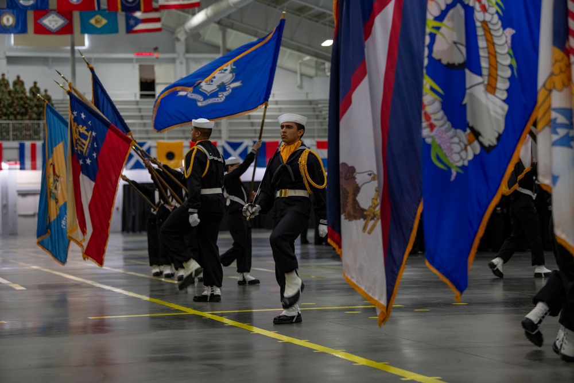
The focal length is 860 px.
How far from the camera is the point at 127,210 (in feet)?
121

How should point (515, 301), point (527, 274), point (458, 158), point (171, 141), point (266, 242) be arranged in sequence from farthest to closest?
1. point (171, 141)
2. point (266, 242)
3. point (527, 274)
4. point (515, 301)
5. point (458, 158)

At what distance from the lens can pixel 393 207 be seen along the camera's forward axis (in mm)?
5094

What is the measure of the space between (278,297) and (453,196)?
5.11 m

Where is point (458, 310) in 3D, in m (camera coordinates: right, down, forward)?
(1.58, 1.10, 7.91)

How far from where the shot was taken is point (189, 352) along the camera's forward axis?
19.4 feet

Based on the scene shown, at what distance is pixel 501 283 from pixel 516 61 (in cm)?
626

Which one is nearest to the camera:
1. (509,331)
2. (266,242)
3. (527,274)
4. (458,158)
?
(458,158)

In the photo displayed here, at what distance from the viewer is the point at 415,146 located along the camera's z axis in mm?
4988

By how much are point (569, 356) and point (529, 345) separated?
2.22 feet

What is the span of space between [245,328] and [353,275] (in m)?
1.97

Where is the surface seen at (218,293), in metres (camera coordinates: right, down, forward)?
(-0.73, 1.09, 9.23)

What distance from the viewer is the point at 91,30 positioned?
29109 mm

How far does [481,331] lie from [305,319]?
5.31 feet

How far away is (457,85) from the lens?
4691 millimetres

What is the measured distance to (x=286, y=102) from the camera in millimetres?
42688

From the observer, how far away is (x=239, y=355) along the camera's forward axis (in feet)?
18.9

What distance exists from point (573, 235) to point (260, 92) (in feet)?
22.6

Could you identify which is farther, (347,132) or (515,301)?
(515,301)

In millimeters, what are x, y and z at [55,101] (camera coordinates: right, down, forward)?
(-10728, -4185, 39844)

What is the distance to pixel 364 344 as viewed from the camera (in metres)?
6.08

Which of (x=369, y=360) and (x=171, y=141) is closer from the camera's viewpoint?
(x=369, y=360)
